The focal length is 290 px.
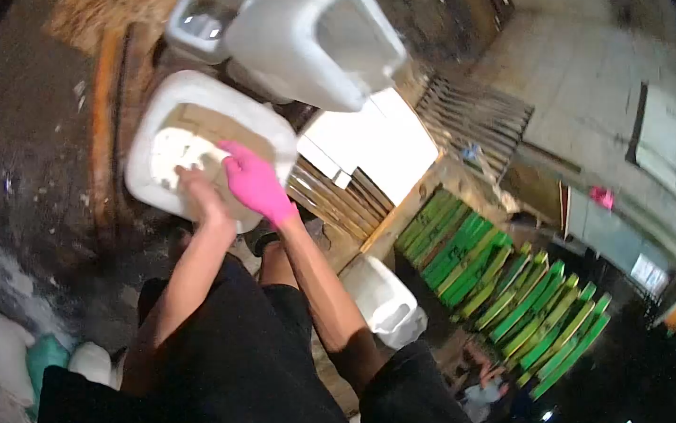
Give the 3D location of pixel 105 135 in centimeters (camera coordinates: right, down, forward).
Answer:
(-48.6, -18.1, 46.0)

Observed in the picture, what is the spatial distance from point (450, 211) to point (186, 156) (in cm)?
141.4

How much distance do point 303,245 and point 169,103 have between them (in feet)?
0.902

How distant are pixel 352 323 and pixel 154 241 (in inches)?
43.94

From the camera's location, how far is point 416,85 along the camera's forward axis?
57.20 inches

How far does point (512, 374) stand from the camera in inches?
97.53

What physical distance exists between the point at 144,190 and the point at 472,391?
14.697ft

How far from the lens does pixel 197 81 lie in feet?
1.123

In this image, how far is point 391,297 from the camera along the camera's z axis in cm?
140.3

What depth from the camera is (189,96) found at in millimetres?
341

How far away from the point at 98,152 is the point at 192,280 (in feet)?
1.397

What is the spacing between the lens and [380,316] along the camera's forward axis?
138.6 centimetres

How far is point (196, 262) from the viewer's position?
33.2 centimetres

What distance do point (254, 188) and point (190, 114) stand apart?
252 millimetres

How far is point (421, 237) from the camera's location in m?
1.651

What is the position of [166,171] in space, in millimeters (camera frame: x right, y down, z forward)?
(-327, -85, 490)

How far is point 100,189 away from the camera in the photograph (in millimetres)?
496

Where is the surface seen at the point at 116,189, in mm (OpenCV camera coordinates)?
(-494, -64, 516)
